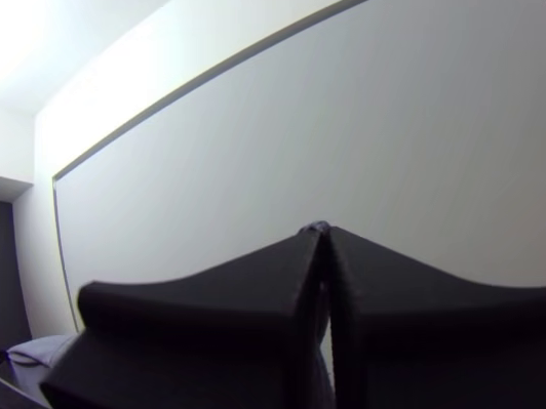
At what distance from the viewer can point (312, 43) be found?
84.2 centimetres

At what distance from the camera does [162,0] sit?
45.91 inches

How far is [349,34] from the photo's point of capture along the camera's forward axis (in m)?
0.801

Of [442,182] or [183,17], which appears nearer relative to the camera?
[442,182]

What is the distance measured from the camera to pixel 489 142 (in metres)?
0.645

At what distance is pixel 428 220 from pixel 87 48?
1.495 meters

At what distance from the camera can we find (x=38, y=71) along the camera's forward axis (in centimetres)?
138.4

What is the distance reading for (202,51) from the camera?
1.022 meters

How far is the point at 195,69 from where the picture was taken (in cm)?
102.5

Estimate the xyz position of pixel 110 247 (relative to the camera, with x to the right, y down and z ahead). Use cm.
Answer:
(-54.6, 16.1, 109.2)

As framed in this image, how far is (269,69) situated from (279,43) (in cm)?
8.0

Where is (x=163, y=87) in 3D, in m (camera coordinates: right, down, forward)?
(-0.369, -0.367, 1.077)

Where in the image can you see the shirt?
[46, 350]

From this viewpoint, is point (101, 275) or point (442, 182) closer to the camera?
point (442, 182)

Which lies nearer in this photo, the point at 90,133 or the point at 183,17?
the point at 183,17

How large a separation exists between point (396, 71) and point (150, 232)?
2.662 ft

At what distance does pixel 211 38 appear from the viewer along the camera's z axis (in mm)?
1013

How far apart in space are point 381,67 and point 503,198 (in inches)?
16.45
